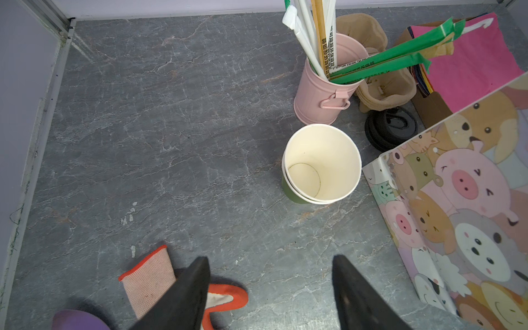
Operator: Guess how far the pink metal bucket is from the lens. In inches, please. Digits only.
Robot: 11.8
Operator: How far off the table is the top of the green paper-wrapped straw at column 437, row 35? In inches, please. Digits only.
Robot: 8.0
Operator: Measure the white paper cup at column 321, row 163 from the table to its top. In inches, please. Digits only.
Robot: 4.8
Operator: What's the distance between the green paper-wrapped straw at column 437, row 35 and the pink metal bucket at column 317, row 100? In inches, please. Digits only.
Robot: 5.8
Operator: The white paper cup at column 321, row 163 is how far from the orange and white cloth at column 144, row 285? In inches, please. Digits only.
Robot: 11.9
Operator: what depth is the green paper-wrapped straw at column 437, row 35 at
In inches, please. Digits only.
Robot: 7.1
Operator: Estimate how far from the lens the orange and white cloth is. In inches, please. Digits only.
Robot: 10.1
